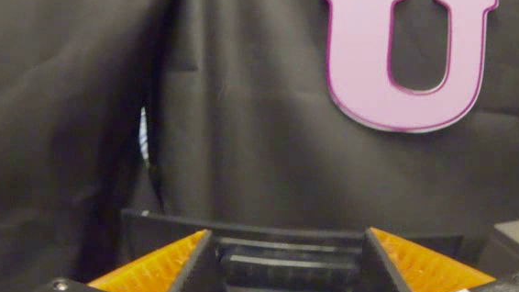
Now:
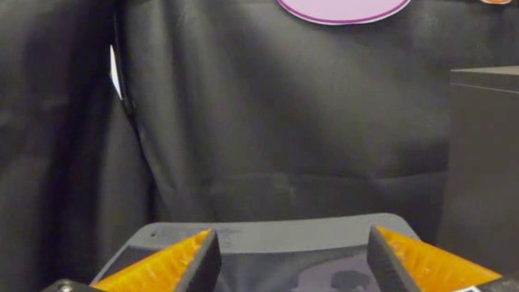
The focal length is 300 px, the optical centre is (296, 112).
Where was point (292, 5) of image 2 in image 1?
[346, 102]
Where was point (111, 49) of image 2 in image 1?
[142, 112]
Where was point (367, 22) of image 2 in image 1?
[418, 132]
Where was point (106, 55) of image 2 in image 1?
[137, 121]
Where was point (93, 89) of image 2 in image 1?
[122, 158]
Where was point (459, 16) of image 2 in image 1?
[508, 131]
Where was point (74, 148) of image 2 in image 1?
[98, 230]
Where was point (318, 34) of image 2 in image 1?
[366, 137]
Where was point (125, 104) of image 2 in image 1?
[152, 172]
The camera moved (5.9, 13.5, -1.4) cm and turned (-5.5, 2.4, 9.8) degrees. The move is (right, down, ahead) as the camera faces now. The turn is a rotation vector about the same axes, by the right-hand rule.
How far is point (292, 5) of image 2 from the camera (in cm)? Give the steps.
Same point in image 1: (346, 102)
Lens distortion: too large to triangulate
Depth ≈ 50.2 cm
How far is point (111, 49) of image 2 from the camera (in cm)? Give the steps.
Same point in image 1: (142, 112)
Lens distortion: too large to triangulate
Depth ≈ 45.4 cm
